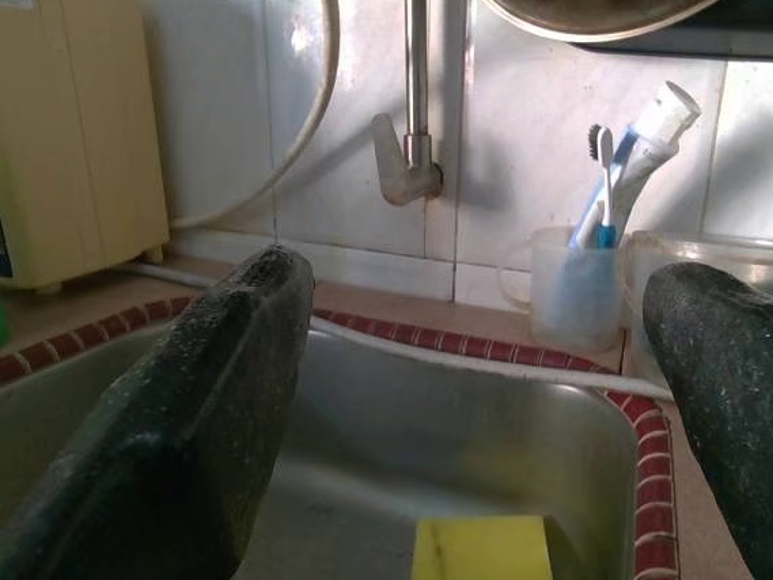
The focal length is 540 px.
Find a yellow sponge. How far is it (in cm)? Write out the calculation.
Position in the image: (481, 546)
Edges: (415, 548), (546, 548)
Apparent size = 546 - 415 = 131 px
Real size ≈ 9.3 cm
Depth = focal length × real size / apparent size = 540 × 9.3 / 131 = 38.3 cm
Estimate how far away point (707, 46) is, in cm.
36.6
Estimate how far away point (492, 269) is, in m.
0.470
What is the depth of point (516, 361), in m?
0.392
